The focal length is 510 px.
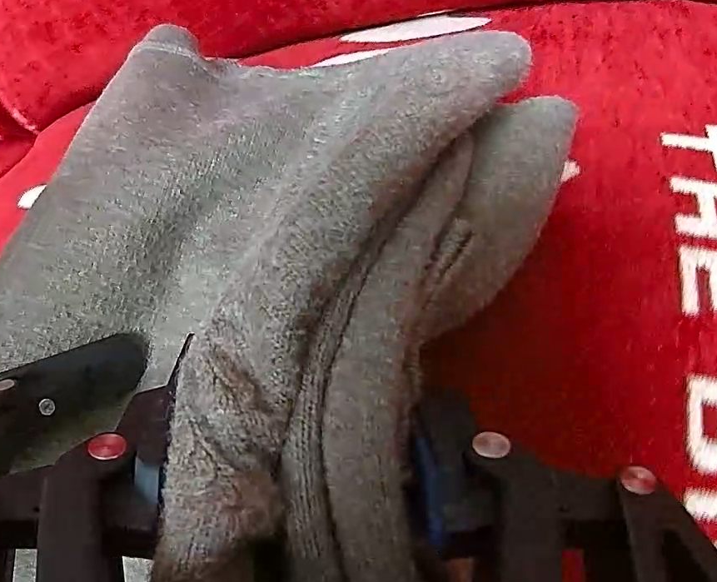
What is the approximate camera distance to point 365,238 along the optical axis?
0.12m

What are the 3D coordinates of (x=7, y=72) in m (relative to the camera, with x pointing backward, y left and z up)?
(-0.370, 0.333, 0.201)

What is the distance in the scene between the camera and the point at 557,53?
248 millimetres

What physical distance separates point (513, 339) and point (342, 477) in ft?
0.34

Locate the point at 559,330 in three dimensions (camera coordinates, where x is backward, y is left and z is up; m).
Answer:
(-0.169, -0.070, -0.015)

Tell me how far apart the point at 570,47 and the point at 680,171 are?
0.11m

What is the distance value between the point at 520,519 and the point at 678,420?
0.342 feet

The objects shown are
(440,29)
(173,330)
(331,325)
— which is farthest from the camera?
(440,29)

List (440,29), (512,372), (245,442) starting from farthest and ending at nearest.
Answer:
(440,29) > (512,372) > (245,442)

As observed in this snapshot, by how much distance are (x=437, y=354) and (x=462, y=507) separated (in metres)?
0.10

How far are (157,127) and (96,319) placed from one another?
3.53 inches

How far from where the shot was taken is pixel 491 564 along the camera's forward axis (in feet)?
0.21

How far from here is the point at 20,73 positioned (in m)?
0.37

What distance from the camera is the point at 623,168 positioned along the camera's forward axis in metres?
0.20

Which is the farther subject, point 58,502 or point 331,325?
point 331,325

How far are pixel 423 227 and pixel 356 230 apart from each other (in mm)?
16

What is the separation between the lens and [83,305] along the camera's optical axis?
0.478 ft

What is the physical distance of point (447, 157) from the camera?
5.12 inches

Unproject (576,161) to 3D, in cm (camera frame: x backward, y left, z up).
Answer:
(-20.5, -9.7, 5.3)

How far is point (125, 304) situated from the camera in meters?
0.15

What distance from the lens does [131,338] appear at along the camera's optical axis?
0.461ft

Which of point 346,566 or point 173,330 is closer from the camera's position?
point 346,566

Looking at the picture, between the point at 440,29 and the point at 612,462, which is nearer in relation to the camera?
the point at 612,462
